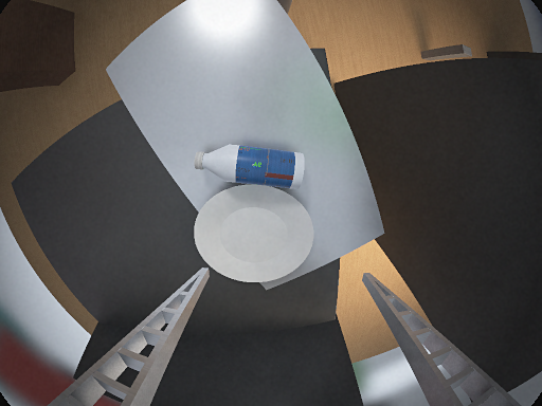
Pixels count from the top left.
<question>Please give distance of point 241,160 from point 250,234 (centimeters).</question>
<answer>approximately 18 cm</answer>
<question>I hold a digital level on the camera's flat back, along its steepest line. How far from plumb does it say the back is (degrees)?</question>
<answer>approximately 64°</answer>
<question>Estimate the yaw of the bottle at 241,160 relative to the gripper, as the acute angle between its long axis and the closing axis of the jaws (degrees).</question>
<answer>approximately 6°</answer>
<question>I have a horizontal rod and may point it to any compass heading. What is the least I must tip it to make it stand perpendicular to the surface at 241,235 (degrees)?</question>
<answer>approximately 90°</answer>
